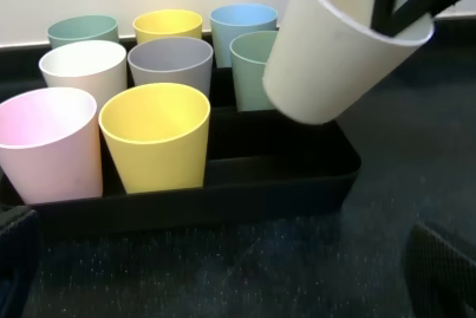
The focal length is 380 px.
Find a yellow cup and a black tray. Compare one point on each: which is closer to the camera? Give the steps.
Yellow cup: at (154, 117), depth ≈ 29.3 cm
Black tray: at (282, 167), depth ≈ 33.5 cm
Compare the depths: 29.3 < 33.5
Closer: yellow cup
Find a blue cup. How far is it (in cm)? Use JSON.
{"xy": [246, 14], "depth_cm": 46.1}
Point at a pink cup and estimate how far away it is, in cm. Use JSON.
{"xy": [38, 129], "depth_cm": 28.6}
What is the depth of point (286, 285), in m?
0.243
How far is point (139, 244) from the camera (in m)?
0.274
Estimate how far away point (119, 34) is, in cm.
48.9
